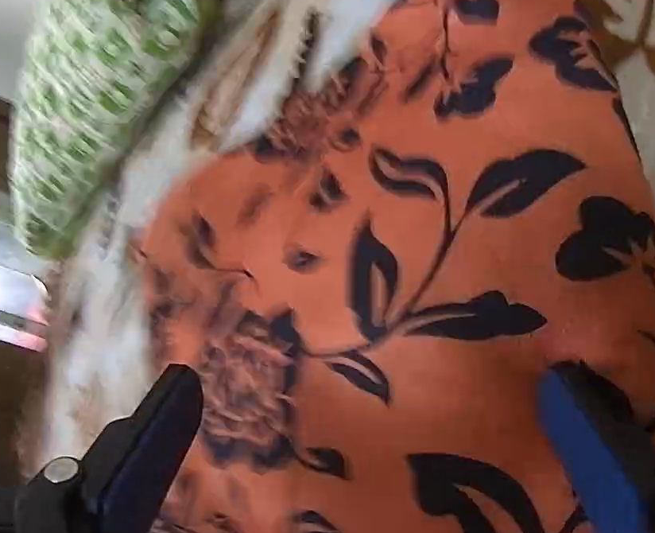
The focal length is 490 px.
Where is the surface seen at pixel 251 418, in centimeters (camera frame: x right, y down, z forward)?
(-3.0, 5.9, 18.2)

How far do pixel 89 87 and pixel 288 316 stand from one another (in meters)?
0.470

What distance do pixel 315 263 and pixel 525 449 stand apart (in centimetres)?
10.0

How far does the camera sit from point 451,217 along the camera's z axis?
139mm

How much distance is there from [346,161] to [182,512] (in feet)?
0.563

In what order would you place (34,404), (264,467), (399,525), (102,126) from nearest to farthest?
(399,525), (264,467), (102,126), (34,404)

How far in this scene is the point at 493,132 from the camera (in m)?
0.136

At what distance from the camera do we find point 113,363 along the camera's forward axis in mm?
454

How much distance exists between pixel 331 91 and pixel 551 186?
126mm

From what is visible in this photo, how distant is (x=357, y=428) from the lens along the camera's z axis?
0.468 feet

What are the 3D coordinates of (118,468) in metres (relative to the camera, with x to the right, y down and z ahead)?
(-0.038, 0.037, 0.077)

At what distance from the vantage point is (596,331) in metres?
0.101

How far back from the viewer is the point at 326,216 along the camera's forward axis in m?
0.181

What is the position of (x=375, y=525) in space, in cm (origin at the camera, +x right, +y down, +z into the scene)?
(1.2, 7.3, 12.3)

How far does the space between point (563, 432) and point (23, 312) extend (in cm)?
125.3

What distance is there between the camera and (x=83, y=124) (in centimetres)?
53.4

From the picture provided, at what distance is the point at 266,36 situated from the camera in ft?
1.352

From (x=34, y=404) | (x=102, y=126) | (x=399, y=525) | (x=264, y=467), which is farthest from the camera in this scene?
(x=34, y=404)

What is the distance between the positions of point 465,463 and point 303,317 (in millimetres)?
82

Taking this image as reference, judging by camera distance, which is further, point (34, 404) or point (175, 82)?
point (34, 404)

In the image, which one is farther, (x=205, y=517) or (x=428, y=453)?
(x=205, y=517)

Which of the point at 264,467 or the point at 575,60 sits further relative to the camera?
the point at 264,467

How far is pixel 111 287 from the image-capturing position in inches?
21.00
